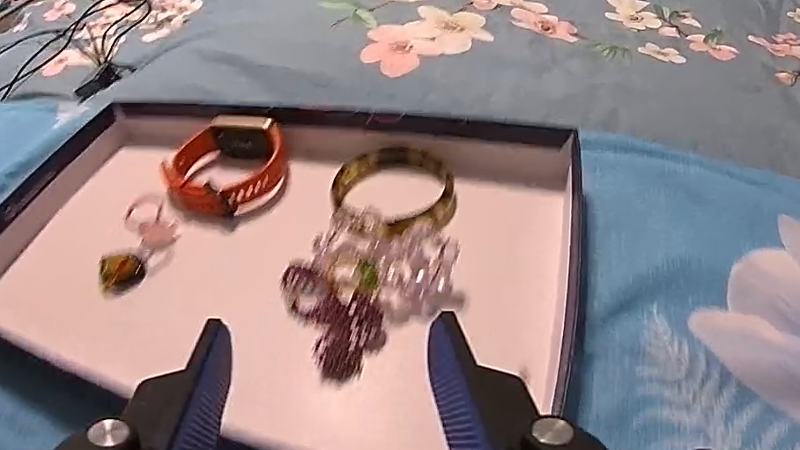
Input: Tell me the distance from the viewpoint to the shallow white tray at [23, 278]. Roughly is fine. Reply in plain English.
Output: Seen from the camera, the shallow white tray at [23, 278] lies at a depth of 271mm.
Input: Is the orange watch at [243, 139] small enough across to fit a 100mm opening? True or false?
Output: True
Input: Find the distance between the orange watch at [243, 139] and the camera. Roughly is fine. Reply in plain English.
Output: The range from the camera to the orange watch at [243, 139] is 312mm.
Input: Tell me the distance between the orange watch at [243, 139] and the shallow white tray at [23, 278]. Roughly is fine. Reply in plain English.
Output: The orange watch at [243, 139] and the shallow white tray at [23, 278] are 153mm apart.
